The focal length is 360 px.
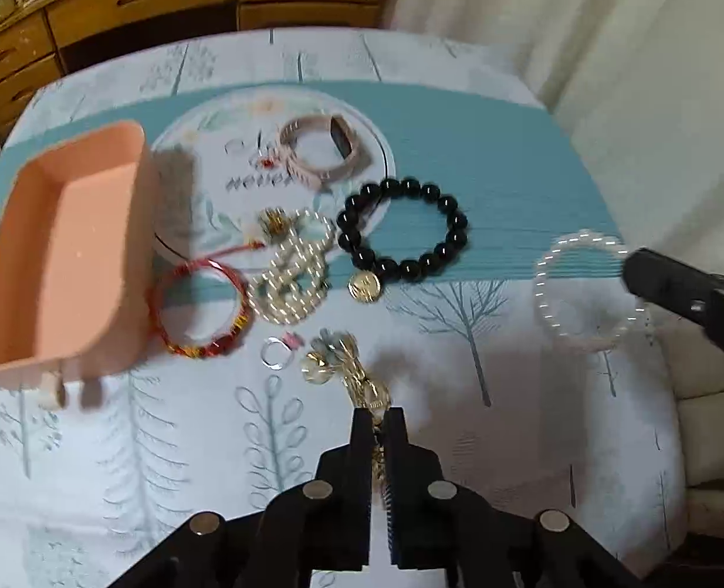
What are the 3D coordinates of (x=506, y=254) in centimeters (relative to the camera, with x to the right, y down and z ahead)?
(10.8, -3.1, 25.7)

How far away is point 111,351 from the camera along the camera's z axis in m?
0.158

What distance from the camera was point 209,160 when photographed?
0.252 metres

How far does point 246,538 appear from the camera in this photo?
0.063m

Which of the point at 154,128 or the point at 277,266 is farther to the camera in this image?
the point at 154,128

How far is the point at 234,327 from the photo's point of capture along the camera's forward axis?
197 millimetres

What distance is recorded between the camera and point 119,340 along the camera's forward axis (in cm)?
16.0

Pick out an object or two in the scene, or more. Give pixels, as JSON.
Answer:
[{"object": "pearl strand", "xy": [289, 277]}, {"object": "small ring", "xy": [276, 354]}, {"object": "gold leaf ornament", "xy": [364, 385]}, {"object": "red bracelet", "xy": [198, 309]}, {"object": "peach box", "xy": [60, 259]}, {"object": "black bead bracelet", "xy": [405, 230]}]

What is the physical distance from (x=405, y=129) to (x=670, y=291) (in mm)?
252

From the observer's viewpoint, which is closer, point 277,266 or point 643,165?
point 277,266

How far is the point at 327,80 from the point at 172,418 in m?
0.322

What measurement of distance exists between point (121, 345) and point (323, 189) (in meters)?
0.170

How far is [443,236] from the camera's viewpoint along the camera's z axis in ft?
0.831

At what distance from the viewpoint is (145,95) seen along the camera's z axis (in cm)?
28.0

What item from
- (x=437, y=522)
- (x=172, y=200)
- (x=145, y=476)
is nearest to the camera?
(x=437, y=522)

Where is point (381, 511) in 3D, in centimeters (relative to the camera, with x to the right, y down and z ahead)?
(1.0, 11.8, 17.1)

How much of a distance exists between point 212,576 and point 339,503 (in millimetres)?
35

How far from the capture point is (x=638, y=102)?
9.26 inches
